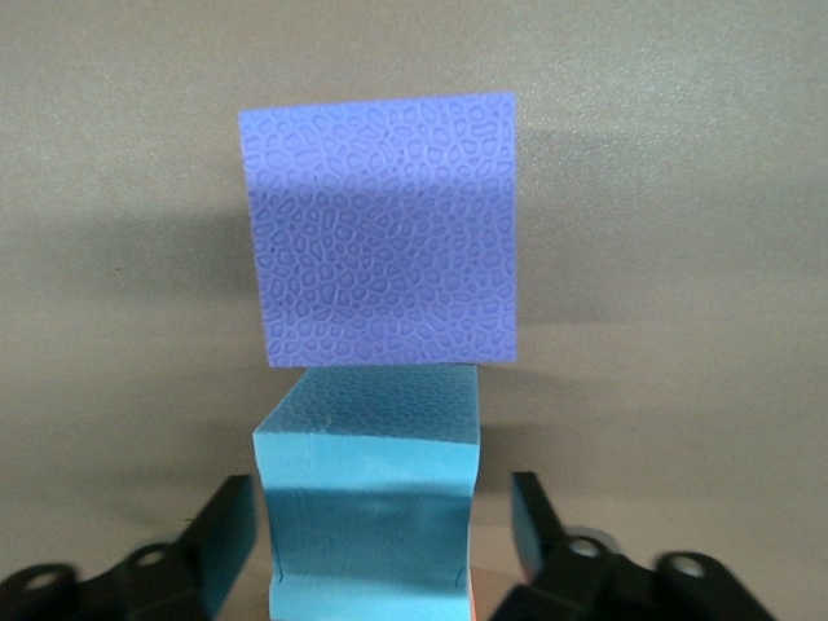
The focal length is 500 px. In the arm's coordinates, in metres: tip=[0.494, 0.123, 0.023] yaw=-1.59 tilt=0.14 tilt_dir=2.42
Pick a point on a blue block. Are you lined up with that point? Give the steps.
Blue block: pixel (370, 498)
Going straight down, the gripper lands at: (384, 494)
Gap right in the picture ≈ 0.003 m
Gap up in the picture ≈ 0.025 m
Picture right, in the arm's axes = (cos(yaw), sin(yaw)) = (cos(-1.59), sin(-1.59)) = (-0.019, -1.000)
Picture up, in the arm's axes = (-sin(yaw), cos(yaw)) = (1.000, -0.019)
Move = gap right × picture right + gap up × picture up = 0.003 × (-0.019, -1.000) + 0.025 × (1.000, -0.019) = (0.025, -0.003) m
Goal = tip + move = (0.494, 0.123) + (0.025, -0.003) = (0.519, 0.120) m
Distance to move = √(0.025² + (-0.003)²) = 0.025 m
Lined up (within 0.02 m)? 0.025 ≥ 0.02, so no
